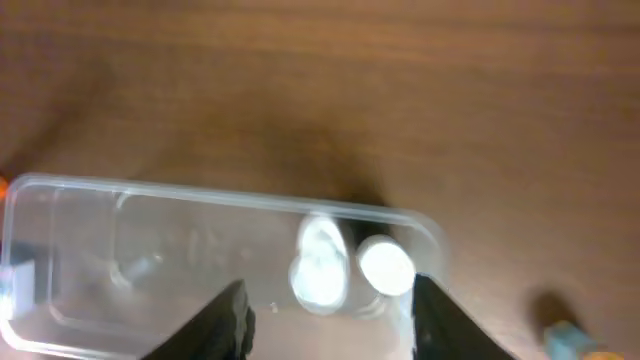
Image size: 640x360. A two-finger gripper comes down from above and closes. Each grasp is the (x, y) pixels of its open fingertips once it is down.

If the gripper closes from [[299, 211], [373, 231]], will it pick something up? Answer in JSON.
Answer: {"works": false, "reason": "blocked"}

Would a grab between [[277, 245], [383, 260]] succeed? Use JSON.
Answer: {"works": false, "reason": "blocked"}

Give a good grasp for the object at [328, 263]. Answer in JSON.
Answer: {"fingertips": [[305, 306], [343, 204]]}

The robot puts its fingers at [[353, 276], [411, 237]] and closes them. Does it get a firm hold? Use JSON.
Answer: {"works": true}

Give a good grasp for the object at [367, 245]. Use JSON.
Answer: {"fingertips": [[348, 271], [415, 241]]}

